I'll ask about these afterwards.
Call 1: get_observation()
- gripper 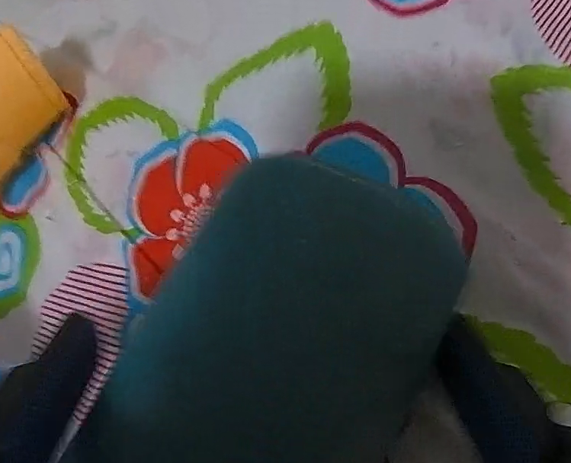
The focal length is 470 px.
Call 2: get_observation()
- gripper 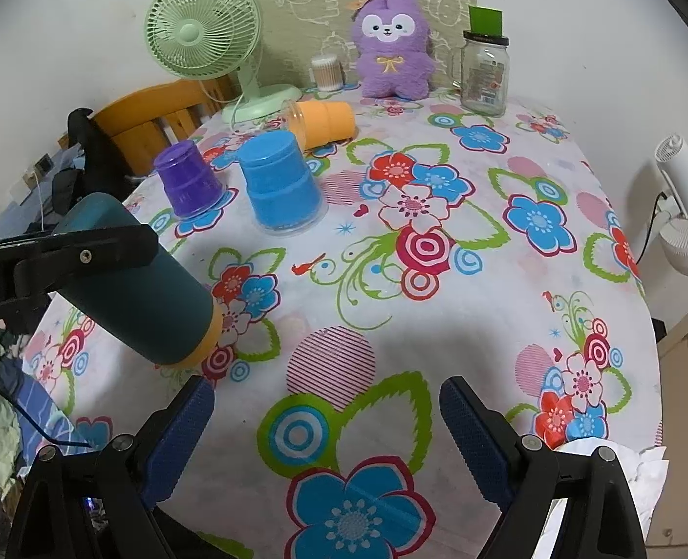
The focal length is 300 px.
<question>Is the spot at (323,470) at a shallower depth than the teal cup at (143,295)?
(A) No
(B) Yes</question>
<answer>A</answer>
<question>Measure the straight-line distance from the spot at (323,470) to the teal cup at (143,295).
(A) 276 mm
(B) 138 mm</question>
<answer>B</answer>
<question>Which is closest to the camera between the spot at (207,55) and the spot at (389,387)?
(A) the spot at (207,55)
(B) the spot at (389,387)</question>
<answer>B</answer>
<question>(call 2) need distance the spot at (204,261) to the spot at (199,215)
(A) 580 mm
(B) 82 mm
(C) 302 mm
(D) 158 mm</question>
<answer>B</answer>
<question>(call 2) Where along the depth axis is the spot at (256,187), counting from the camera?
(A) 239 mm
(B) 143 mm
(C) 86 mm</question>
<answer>A</answer>
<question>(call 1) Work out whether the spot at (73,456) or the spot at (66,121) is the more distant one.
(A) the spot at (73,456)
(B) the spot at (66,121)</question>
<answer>B</answer>
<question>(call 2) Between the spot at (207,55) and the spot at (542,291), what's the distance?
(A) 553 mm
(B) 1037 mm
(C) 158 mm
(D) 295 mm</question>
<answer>A</answer>
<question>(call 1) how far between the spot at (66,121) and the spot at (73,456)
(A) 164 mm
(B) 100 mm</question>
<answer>A</answer>
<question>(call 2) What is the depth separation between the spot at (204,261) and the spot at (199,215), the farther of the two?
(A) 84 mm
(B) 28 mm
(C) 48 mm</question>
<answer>C</answer>
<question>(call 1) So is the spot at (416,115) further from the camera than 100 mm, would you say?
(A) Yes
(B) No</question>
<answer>A</answer>
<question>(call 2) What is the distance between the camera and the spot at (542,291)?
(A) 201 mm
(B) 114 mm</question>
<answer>A</answer>
